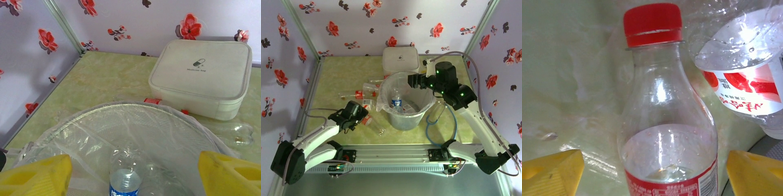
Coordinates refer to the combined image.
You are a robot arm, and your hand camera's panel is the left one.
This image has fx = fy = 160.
Operator: how far in front of the tool tip is the blue-labelled bottle near x=125, y=181, along the approach
Robot: approximately 5 inches
Operator: Tell me the horizontal and vertical moves to align the end effector with the blue-labelled bottle near x=125, y=181.
Robot: left: 0 inches and down: 7 inches
Operator: Looking at this frame, how far are the fingertips from the white lidded box near x=201, y=75?
Robot: approximately 16 inches
